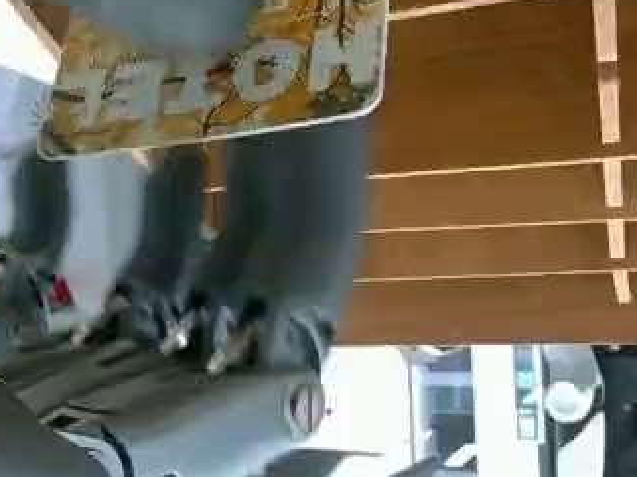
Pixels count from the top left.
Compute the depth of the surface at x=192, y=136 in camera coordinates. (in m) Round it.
0.12 meters.
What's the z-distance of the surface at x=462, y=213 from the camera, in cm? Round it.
21 centimeters from the camera.
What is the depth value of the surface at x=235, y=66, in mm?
It's roughly 117 millimeters from the lens.
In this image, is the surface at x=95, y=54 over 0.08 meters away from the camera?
Yes.
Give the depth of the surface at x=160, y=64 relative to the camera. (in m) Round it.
I'd estimate 0.12 meters.
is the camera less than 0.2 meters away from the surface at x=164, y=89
Yes.
